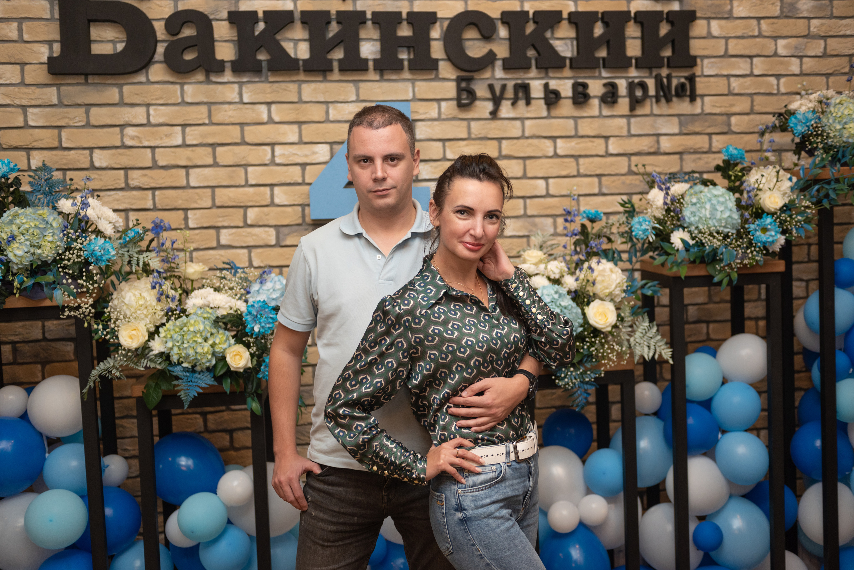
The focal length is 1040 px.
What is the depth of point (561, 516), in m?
2.969
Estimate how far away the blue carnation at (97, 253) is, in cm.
311.5
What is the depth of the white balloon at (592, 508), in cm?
367.6
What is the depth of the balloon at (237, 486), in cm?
337.4
